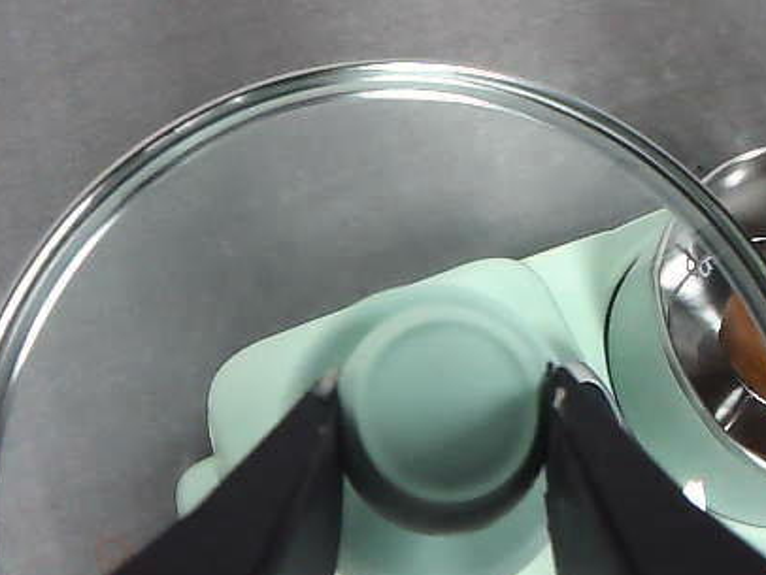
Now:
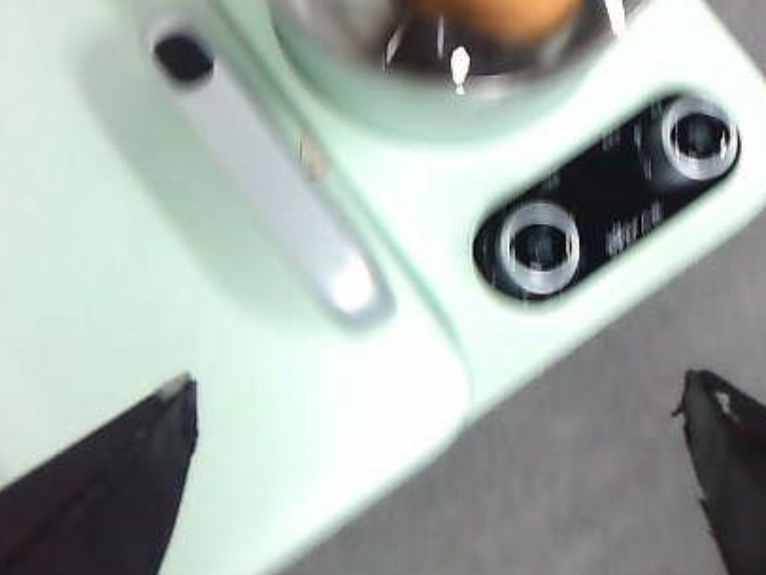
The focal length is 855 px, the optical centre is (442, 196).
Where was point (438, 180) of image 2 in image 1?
hidden
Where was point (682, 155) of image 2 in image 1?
out of view
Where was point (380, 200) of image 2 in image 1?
hidden
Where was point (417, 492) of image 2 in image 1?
out of view
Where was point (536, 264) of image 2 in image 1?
out of view
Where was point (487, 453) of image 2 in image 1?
out of view
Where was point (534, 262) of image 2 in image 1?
out of view
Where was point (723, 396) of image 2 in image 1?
on the gripper
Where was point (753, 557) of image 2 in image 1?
on the gripper
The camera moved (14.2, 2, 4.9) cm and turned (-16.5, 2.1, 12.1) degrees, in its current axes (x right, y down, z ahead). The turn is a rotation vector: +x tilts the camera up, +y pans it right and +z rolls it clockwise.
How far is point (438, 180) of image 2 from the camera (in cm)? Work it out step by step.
Match in image 1: hidden, so can't triangulate
Depth ≈ 37.0 cm
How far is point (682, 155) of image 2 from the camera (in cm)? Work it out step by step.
Match in image 1: out of view, so can't triangulate
Depth ≈ 36.3 cm
